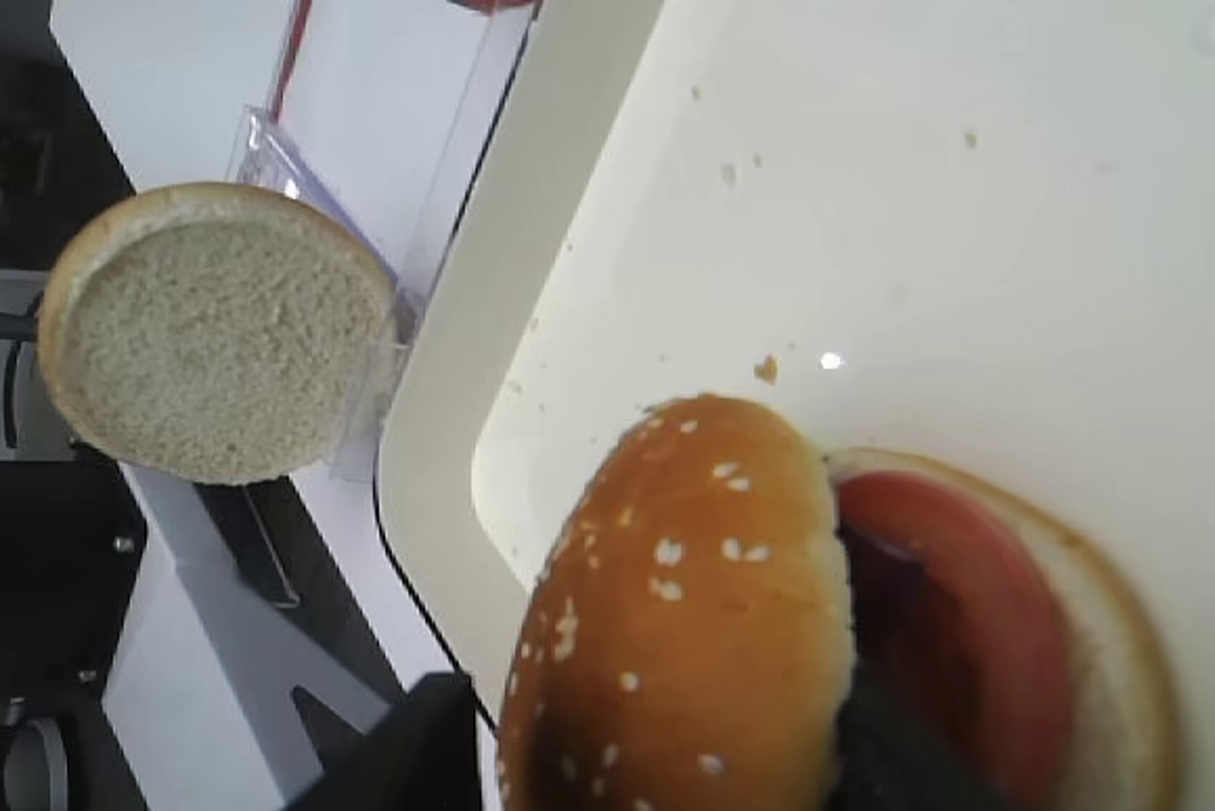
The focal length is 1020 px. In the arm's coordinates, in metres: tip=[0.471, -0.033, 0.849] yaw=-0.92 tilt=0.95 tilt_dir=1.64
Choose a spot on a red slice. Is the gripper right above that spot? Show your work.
Red slice: pixel (964, 627)
Going straight down, the gripper lands at: (651, 754)
Gap right in the image: about 0.011 m
Gap up in the image: about 0.013 m
Image right, in the arm's axes = (cos(yaw), sin(yaw)) = (cos(-0.92), sin(-0.92)) = (0.606, -0.796)
Image up, in the arm's axes = (-sin(yaw), cos(yaw)) = (0.796, 0.606)
Move = gap right * image right + gap up * image up = 0.011 * (0.606, -0.796) + 0.013 * (0.796, 0.606) = (0.017, -0.001) m
New position = tip + move = (0.471, -0.033) + (0.017, -0.001) = (0.488, -0.034) m
Length of the move = sqrt(0.017^2 + (-0.001)^2) = 0.017 m
Lined up (within 0.02 m)? 0.017 < 0.02, so yes
